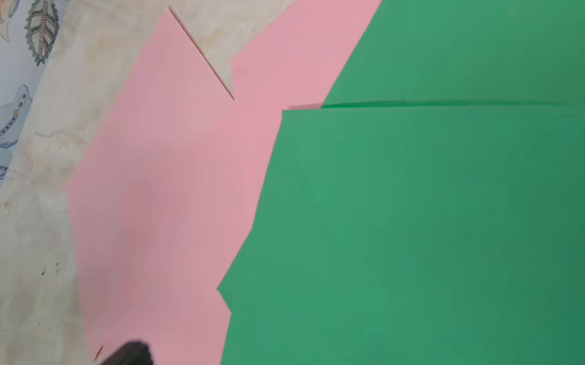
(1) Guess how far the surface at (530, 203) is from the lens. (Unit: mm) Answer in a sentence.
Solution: Measured from the camera, the surface at (530, 203) is 137 mm away.
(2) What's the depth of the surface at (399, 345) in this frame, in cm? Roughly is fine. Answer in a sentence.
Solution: From the viewpoint of this photo, the surface at (399, 345) is 16 cm away.
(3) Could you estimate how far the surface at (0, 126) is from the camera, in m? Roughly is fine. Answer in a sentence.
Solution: The surface at (0, 126) appears at a camera distance of 0.69 m.
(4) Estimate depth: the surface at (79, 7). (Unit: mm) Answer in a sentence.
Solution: The depth of the surface at (79, 7) is 639 mm.
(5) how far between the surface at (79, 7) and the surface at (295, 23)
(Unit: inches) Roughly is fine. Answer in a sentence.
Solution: The 3D distance between the surface at (79, 7) and the surface at (295, 23) comes to 19 in.
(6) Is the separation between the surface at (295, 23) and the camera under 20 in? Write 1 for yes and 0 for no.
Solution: 1
